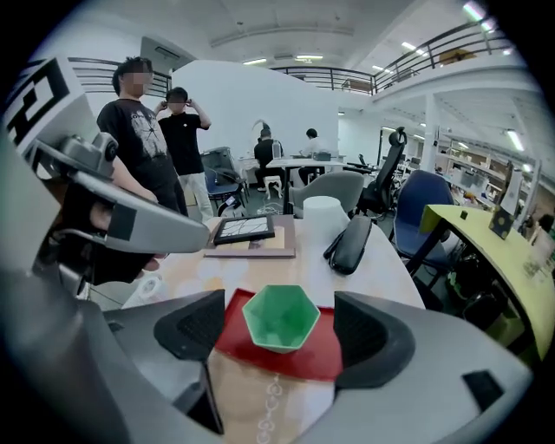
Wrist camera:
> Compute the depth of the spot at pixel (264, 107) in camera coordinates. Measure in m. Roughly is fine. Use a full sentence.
In this image, the depth of the spot at pixel (264, 107) is roughly 2.06 m.
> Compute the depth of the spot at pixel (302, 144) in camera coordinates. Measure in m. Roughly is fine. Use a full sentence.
In this image, the depth of the spot at pixel (302, 144) is roughly 2.44 m.
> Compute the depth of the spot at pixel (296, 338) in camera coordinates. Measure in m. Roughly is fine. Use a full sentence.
In this image, the depth of the spot at pixel (296, 338) is roughly 0.15 m.
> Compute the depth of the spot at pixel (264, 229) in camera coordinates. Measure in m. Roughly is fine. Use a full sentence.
In this image, the depth of the spot at pixel (264, 229) is roughly 0.32 m.
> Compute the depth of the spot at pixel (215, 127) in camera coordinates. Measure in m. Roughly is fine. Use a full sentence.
In this image, the depth of the spot at pixel (215, 127) is roughly 2.15 m.
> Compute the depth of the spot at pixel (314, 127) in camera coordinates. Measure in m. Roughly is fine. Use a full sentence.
In this image, the depth of the spot at pixel (314, 127) is roughly 2.26 m.
